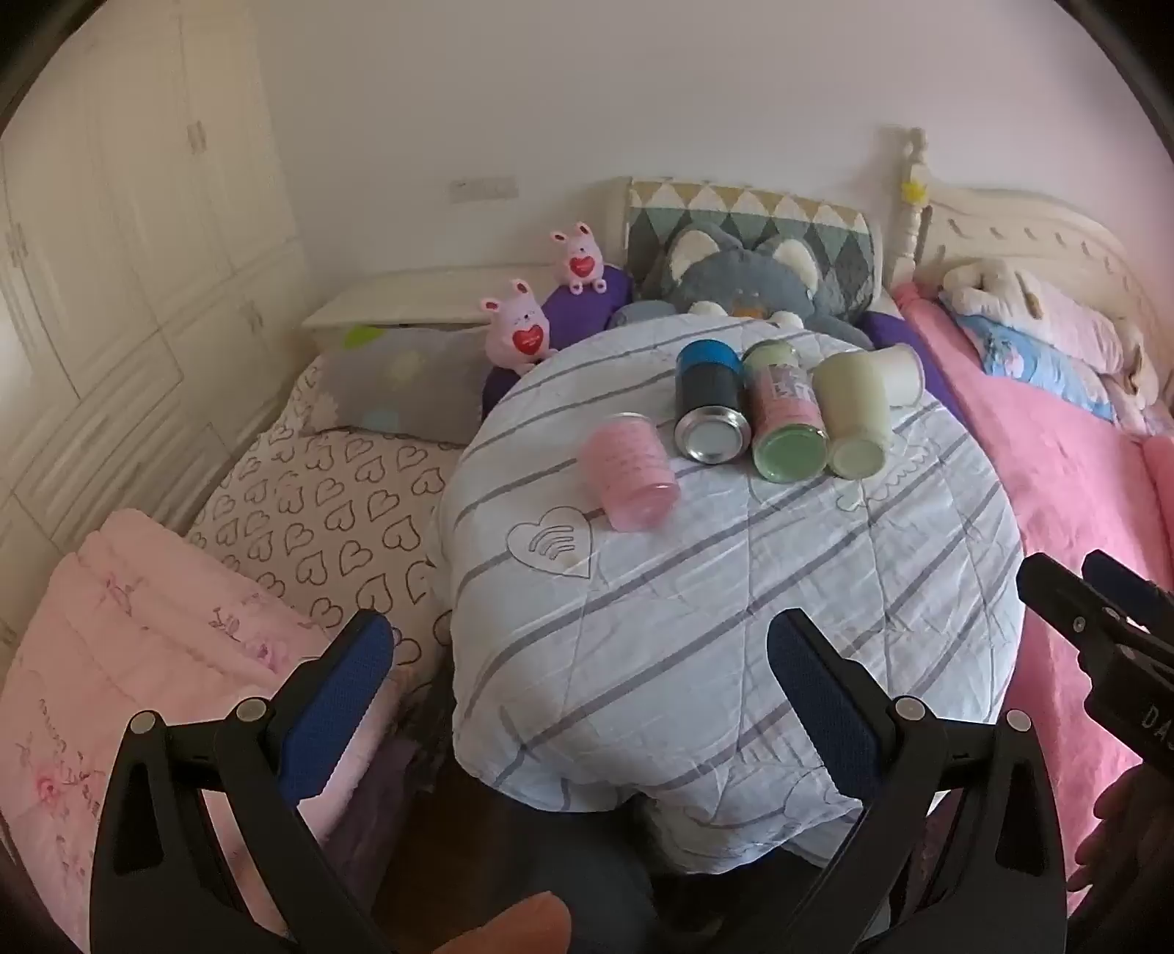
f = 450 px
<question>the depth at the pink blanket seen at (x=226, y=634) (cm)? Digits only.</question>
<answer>52.2</answer>
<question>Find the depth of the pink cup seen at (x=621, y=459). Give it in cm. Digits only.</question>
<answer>31.6</answer>
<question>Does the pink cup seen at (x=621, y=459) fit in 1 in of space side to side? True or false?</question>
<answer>false</answer>
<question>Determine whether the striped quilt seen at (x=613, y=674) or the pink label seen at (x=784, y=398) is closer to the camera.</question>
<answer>striped quilt</answer>
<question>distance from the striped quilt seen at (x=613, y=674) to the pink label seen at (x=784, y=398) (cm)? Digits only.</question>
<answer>25.0</answer>
